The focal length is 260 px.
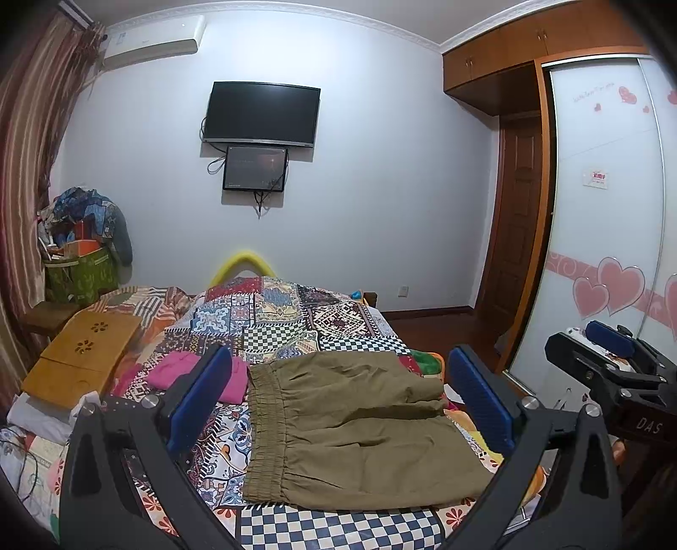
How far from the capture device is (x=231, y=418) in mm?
410

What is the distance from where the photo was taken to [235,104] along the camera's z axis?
130.6cm

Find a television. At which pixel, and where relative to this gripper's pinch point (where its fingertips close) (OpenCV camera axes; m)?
(261,113), offset (-0.496, -1.045, 1.247)

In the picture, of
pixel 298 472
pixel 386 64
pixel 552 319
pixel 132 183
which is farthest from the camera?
pixel 386 64

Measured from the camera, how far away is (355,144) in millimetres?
1678

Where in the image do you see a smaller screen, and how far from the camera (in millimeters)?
(255, 168), 1477 millimeters

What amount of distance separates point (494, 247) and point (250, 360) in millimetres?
2271

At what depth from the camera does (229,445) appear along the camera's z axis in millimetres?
333

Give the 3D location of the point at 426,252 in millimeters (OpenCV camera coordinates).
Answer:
(735, -169, 2118)

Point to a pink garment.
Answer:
(169,368)

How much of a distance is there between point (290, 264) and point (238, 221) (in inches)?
18.29

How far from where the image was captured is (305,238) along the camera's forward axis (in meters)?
1.78

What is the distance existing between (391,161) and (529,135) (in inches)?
52.20

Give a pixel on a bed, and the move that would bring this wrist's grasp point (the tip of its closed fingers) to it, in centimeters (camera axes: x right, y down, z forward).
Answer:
[271,321], offset (-22.4, 12.5, 69.2)

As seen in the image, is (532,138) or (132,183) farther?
(532,138)

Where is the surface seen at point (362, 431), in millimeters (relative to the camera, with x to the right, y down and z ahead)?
(40, 281, 398)

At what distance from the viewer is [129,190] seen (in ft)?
4.21

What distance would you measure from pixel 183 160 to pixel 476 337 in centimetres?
259.8

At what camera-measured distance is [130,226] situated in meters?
1.35

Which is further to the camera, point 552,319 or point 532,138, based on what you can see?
point 532,138

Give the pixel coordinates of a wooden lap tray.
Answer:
(80, 359)

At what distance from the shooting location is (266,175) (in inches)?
59.49

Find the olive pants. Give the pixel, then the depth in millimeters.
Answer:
(351, 427), 403 millimeters
